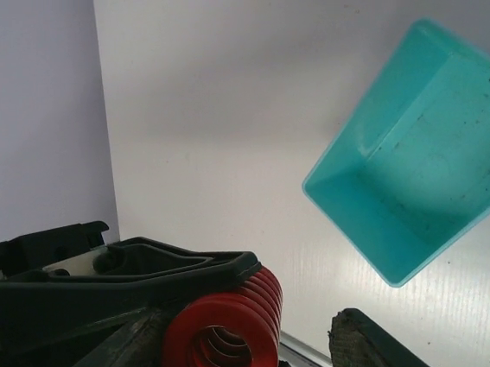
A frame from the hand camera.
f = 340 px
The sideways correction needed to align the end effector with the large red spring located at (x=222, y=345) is 0.007m left.
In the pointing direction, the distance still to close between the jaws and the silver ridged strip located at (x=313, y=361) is 0.209m.
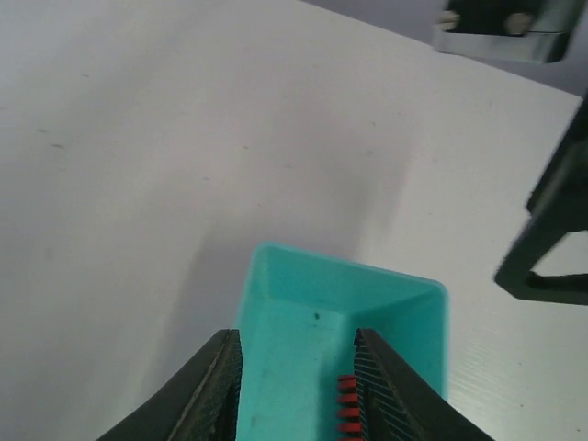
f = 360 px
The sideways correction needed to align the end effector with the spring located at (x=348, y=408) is 0.034m right.
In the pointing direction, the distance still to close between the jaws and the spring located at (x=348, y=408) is 0.080m.
